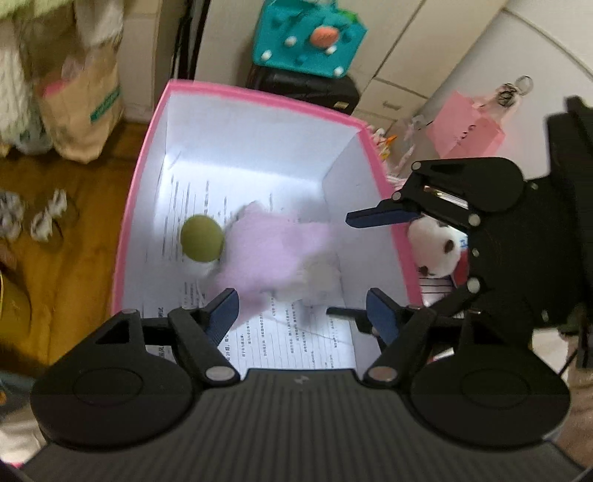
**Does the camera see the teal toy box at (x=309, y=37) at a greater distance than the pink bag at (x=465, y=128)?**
no

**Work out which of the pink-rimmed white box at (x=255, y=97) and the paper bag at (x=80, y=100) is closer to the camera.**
The pink-rimmed white box is nearer.

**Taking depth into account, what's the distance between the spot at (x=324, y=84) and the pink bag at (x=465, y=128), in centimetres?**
Approximately 56.8 cm.

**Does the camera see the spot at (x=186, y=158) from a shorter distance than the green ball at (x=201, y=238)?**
no

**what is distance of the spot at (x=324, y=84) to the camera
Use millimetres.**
Approximately 767 mm.

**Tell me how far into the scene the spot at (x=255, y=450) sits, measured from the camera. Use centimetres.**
3.5 cm or so.

